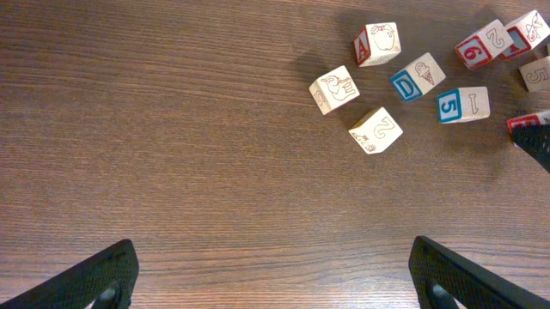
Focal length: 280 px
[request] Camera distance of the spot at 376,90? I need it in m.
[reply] 0.285 meters
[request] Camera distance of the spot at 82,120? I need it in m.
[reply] 0.246 meters
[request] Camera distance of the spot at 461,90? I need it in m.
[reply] 0.264 meters
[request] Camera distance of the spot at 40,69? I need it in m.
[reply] 0.245 meters
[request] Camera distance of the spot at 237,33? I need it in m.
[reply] 0.270 meters
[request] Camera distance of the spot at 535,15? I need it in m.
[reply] 0.281 meters
